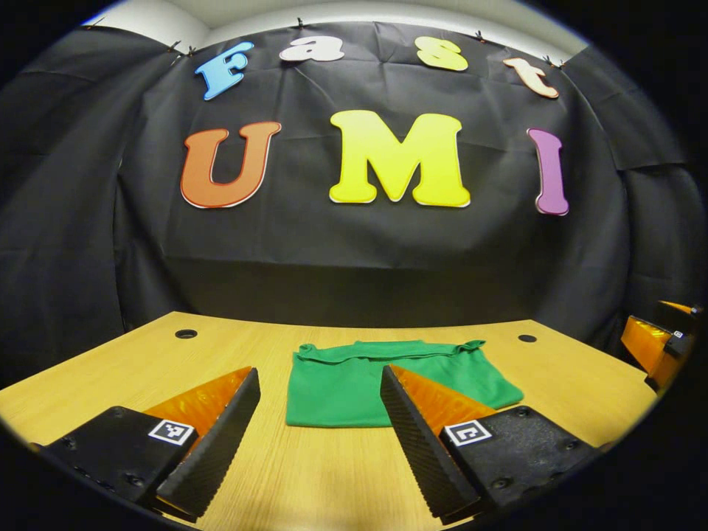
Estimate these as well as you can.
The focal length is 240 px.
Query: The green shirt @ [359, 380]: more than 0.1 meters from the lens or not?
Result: yes
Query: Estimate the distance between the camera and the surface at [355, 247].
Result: approx. 0.531 meters
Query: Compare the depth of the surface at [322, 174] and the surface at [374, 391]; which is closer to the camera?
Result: the surface at [374, 391]
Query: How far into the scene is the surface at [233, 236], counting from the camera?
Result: approx. 0.507 meters
